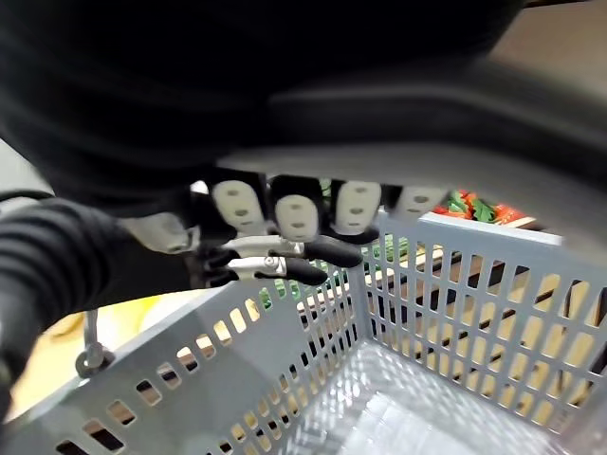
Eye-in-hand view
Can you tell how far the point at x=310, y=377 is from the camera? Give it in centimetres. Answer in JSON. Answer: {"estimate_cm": 29.8}
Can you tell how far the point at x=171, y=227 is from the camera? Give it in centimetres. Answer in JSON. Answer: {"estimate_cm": 8.6}
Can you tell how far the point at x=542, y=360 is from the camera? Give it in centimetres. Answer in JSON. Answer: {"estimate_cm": 21.0}
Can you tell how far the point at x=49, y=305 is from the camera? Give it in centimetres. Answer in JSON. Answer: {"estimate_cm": 13.7}
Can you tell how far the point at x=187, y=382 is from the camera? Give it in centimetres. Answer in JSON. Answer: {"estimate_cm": 19.8}
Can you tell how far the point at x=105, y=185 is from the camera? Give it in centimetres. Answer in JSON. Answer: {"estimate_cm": 6.4}
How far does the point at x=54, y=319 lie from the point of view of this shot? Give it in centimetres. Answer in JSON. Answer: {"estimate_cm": 14.3}
